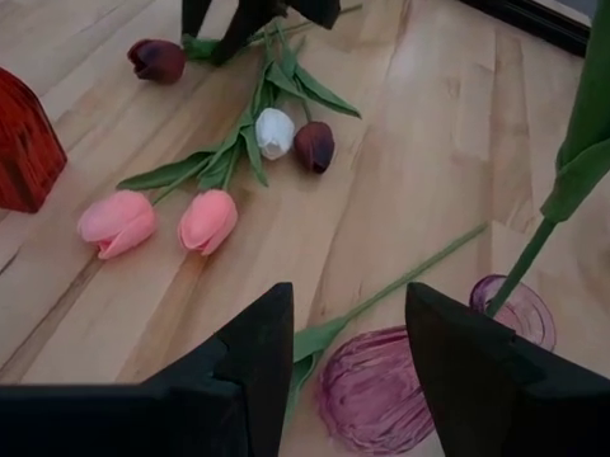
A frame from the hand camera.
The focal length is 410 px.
In the real scene, point (113, 69) and point (131, 267) are separated by 19.8 cm, point to point.
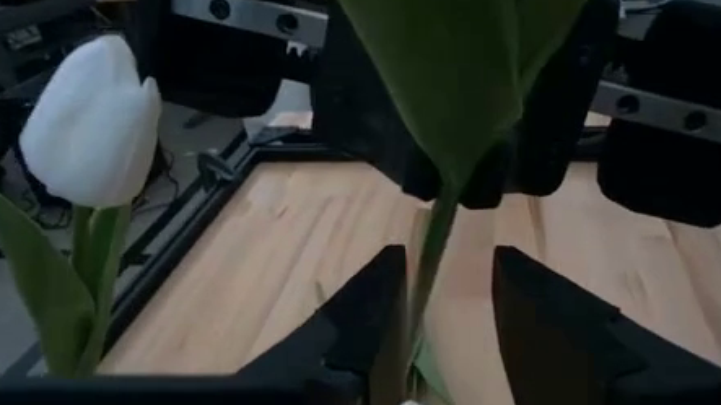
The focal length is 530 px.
In the real scene, point (114, 130) and point (321, 361) are separated by 11.3 cm, point to point.
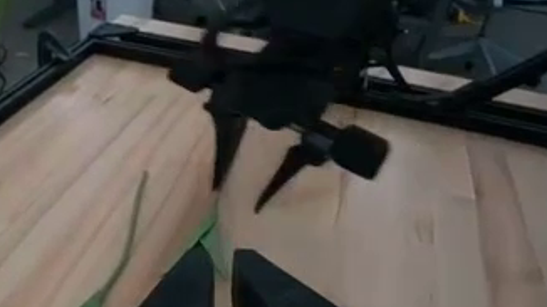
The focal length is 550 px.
In the real scene, point (198, 4) and point (229, 89) are separated by 317.5 cm, point to point.
